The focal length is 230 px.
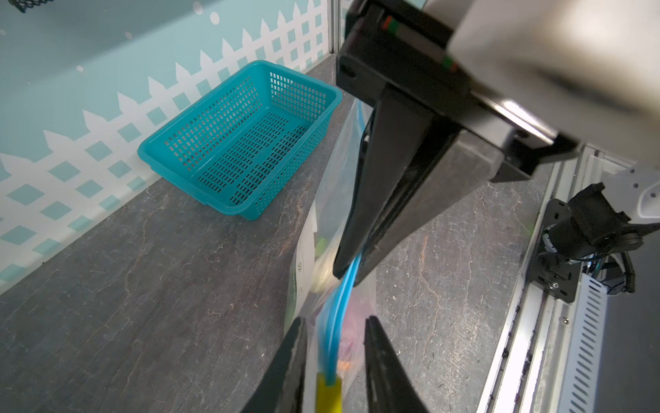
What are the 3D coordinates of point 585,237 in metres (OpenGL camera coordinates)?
(0.395, -0.056, -0.363)

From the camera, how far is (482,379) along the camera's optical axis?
339 mm

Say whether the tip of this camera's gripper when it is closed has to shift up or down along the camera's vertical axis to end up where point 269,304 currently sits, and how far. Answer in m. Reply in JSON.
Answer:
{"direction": "down", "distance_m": 0.115}

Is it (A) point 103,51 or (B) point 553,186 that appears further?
(B) point 553,186

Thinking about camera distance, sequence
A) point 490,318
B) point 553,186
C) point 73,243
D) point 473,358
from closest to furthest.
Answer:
1. point 473,358
2. point 490,318
3. point 73,243
4. point 553,186

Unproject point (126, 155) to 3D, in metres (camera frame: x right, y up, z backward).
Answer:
(-0.442, 0.088, -0.490)

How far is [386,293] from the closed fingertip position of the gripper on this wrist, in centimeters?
33.4

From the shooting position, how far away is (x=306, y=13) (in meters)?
0.685

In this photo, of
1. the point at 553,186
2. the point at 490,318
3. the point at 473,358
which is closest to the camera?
the point at 473,358

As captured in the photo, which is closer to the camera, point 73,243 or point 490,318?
point 490,318

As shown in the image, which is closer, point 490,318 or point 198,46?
point 490,318

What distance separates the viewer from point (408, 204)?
0.095 meters

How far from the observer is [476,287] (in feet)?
1.324

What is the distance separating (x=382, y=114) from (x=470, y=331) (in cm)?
41.3

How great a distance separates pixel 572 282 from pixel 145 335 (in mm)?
715

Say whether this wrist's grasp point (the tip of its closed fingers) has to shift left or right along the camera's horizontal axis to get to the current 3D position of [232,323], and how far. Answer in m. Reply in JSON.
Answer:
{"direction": "left", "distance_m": 0.165}

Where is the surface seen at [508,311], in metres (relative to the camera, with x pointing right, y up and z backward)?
(0.290, -0.175, -0.385)

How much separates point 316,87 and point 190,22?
0.915 feet

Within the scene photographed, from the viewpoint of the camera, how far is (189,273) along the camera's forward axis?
1.370 feet

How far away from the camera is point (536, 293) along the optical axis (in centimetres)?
39.9

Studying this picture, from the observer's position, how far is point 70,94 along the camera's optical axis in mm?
386

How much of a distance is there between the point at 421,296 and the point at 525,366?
167mm

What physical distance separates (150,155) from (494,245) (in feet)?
2.197

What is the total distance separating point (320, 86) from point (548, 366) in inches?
24.34

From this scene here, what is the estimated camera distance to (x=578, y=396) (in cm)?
32.8

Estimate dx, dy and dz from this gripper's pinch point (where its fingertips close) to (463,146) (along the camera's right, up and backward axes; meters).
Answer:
(0.048, 0.069, 0.010)

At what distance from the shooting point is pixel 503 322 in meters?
0.375
